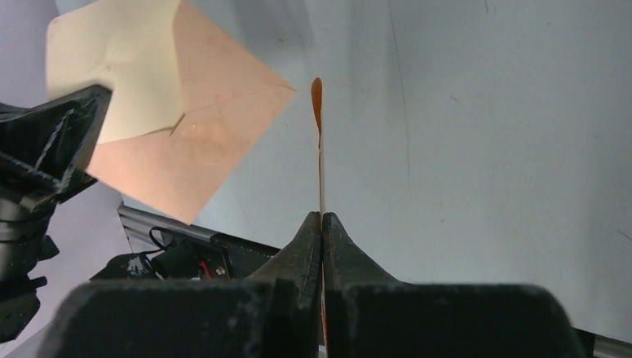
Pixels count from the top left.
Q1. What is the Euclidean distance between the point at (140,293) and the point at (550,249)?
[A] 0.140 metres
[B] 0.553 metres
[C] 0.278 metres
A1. C

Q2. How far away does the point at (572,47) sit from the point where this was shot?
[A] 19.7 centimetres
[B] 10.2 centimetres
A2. A

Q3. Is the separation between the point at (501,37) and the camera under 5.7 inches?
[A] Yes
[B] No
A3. B

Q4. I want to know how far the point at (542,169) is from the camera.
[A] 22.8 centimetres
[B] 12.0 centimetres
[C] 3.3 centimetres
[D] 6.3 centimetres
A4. A

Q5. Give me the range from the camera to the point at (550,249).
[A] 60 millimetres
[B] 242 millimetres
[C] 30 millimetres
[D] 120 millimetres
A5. B

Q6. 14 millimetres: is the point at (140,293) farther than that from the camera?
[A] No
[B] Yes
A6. B

